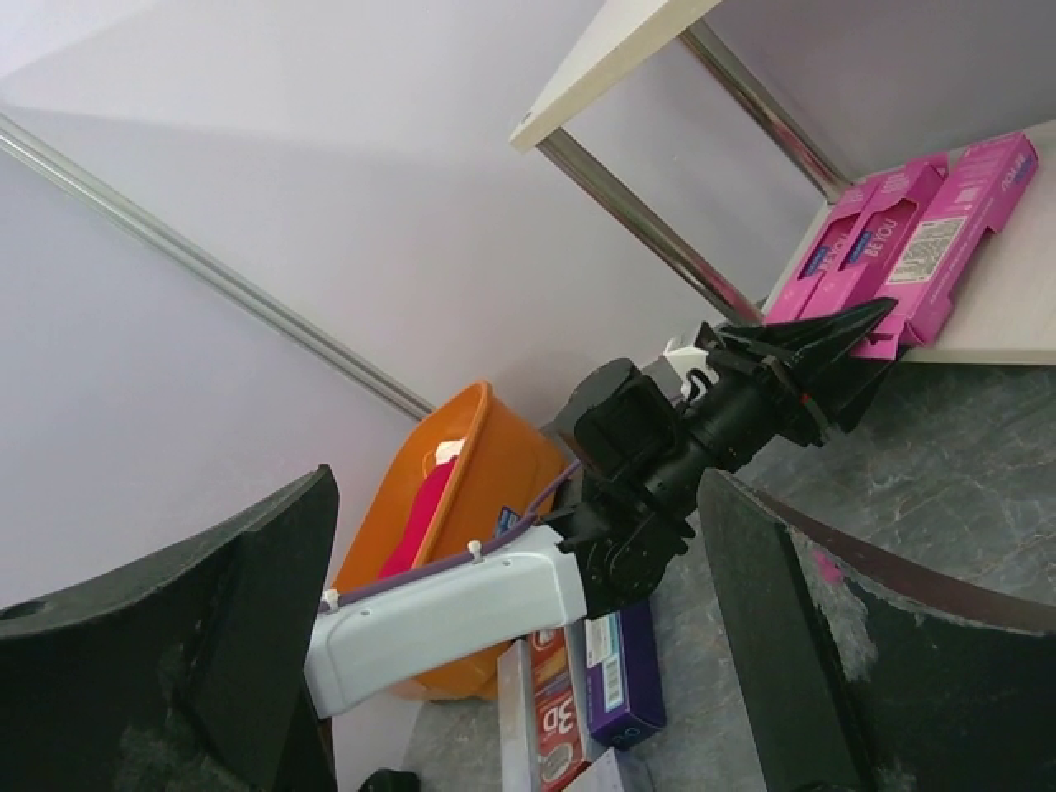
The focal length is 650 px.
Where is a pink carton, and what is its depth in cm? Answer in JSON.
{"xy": [980, 193], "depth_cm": 43.4}
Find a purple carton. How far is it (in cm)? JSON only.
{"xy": [624, 693], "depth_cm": 50.6}
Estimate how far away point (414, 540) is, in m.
0.84
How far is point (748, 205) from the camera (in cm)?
67.0
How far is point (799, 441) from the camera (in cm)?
45.9
